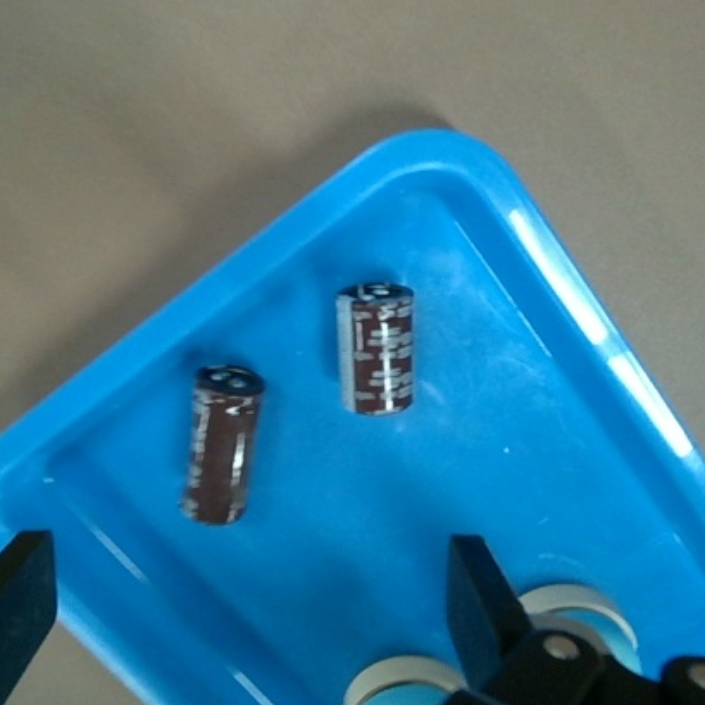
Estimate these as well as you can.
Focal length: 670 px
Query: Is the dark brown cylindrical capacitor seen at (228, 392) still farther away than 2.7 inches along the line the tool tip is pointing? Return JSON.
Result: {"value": true}
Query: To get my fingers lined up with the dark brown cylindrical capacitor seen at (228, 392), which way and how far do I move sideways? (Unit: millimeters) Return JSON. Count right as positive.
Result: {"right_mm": -15}
